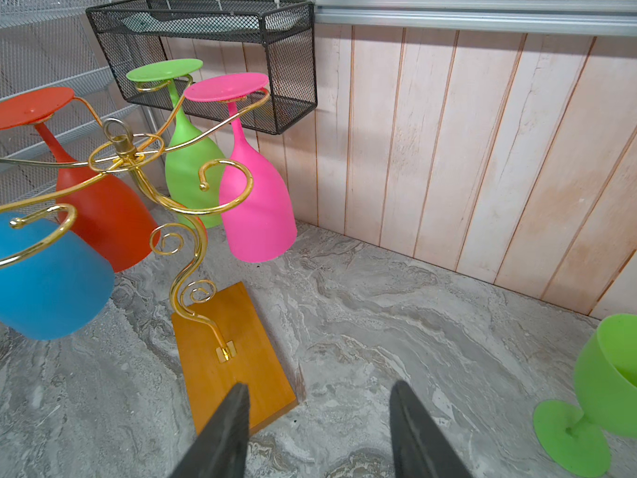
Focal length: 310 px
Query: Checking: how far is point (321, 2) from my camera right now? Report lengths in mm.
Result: about 393 mm
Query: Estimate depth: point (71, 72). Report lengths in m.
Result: about 0.574 m
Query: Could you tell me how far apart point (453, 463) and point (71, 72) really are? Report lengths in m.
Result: about 0.786 m
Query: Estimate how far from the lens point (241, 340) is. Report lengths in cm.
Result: about 46.5 cm
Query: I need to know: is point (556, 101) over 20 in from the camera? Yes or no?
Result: no
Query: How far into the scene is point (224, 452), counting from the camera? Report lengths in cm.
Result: about 7.2 cm
